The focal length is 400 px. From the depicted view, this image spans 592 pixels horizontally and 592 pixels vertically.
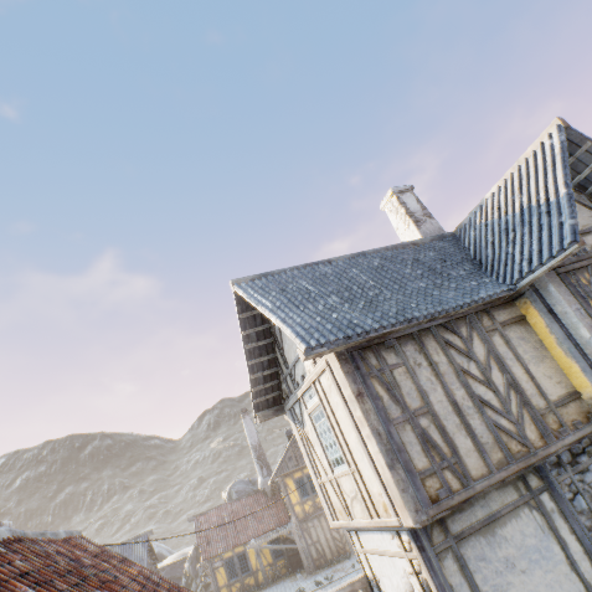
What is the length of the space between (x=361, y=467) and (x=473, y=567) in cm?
226

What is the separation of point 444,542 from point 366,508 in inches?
55.1

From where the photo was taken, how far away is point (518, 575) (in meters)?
6.71

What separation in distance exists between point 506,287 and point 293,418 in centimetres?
579

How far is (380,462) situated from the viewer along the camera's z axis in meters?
6.68

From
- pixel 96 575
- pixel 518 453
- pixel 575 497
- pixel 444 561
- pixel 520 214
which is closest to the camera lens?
pixel 96 575

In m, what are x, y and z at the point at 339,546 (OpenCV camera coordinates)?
(2.75, 16.27, 25.60)

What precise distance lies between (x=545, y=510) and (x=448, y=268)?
5391 millimetres

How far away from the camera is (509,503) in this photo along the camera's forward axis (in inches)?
288

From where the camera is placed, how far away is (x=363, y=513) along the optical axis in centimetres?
773

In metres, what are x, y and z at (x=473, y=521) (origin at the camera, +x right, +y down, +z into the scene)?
(3.05, 3.92, 6.97)

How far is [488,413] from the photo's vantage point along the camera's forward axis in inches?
293

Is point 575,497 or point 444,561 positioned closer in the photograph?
point 444,561

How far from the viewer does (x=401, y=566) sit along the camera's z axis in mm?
7226

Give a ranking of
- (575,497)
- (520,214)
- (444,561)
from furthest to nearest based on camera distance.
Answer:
(520,214) > (575,497) > (444,561)

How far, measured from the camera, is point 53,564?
187 inches

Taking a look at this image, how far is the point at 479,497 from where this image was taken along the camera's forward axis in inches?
284

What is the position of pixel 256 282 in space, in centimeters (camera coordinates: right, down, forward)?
(-102, -32, 994)

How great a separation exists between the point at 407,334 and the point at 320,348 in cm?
208

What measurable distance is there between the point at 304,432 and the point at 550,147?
8.66 meters

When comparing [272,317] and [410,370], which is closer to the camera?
[410,370]

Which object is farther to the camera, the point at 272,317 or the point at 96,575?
the point at 272,317

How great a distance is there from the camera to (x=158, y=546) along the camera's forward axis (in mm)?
47968
